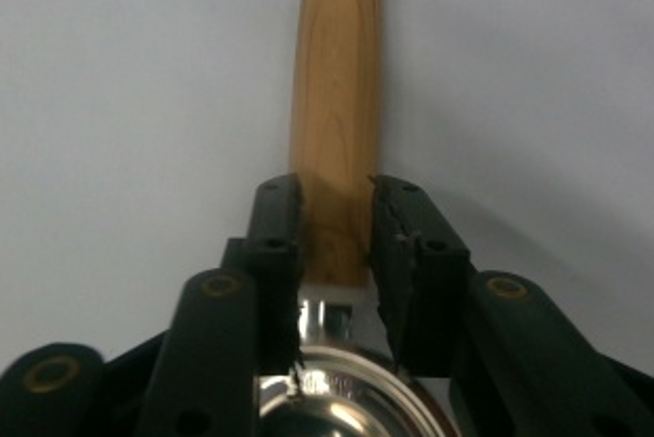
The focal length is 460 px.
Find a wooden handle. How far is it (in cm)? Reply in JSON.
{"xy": [338, 30], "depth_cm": 10.6}
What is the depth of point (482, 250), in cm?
12.3
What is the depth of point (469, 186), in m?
0.126
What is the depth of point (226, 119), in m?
0.138
